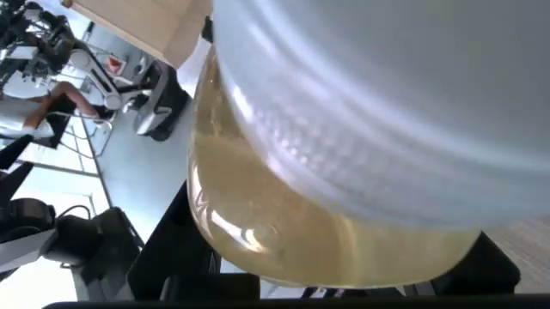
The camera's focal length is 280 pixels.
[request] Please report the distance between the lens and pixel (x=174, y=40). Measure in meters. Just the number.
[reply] 0.845
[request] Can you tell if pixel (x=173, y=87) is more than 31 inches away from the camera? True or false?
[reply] true
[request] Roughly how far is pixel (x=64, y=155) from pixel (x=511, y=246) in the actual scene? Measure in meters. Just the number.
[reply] 3.188
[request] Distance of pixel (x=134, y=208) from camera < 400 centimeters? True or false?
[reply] true
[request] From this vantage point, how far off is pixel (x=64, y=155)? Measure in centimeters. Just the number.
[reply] 258.5
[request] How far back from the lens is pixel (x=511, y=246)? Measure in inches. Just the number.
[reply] 10.0
